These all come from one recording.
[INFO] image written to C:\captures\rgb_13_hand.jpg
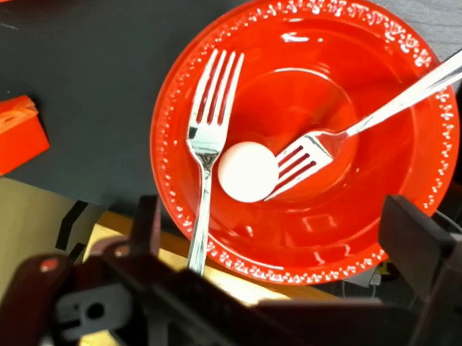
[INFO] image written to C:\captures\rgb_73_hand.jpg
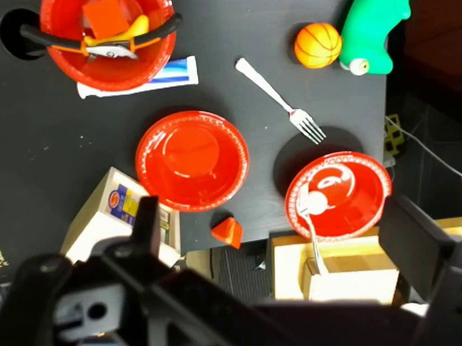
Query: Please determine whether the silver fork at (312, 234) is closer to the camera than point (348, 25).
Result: nope
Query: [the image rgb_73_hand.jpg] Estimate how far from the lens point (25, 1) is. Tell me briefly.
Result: 53.7 centimetres.
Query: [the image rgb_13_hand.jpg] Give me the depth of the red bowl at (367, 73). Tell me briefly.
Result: I'd say 25.4 centimetres.
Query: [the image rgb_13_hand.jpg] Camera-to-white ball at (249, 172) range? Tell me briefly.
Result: It's roughly 26.9 centimetres from the lens.
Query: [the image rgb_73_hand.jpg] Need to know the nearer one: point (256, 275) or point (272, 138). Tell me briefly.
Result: Should be point (272, 138).
